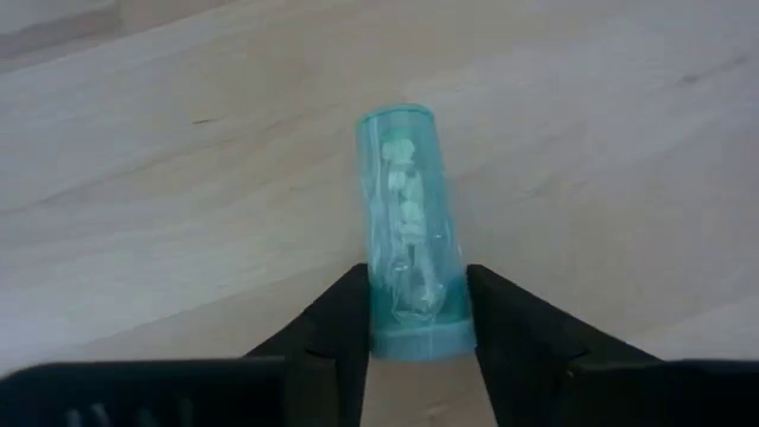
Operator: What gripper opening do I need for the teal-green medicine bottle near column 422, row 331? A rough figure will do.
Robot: Approximately 0.02 meters
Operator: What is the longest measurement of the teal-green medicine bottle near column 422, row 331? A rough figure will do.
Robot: Approximately 0.06 meters
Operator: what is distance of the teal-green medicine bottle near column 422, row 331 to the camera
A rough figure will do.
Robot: Approximately 0.09 meters
